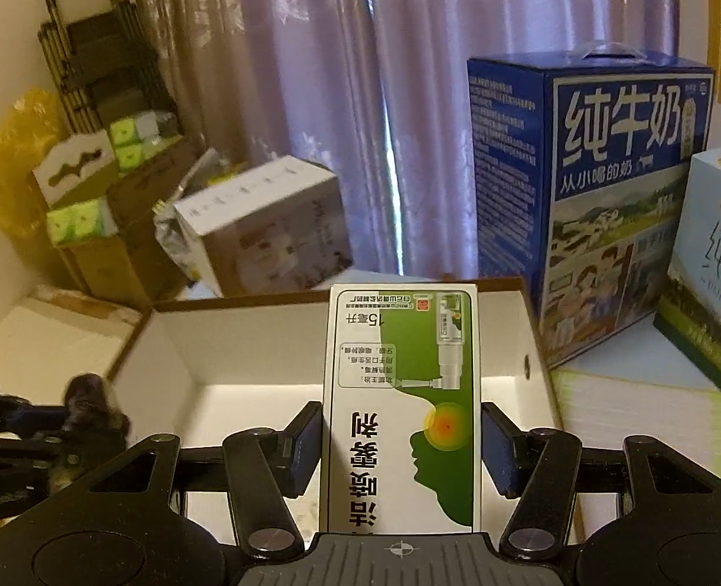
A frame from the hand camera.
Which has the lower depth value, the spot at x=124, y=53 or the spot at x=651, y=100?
The spot at x=651, y=100.
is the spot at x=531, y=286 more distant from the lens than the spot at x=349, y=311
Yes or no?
Yes.
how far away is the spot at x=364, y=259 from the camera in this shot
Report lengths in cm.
165.1 cm.
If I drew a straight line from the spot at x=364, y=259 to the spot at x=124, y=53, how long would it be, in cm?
134.6 cm.
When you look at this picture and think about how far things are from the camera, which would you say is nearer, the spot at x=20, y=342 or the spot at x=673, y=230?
The spot at x=673, y=230.
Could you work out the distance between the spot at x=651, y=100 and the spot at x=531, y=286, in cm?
18.1 cm.
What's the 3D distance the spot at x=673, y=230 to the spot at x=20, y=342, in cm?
161.8 cm.
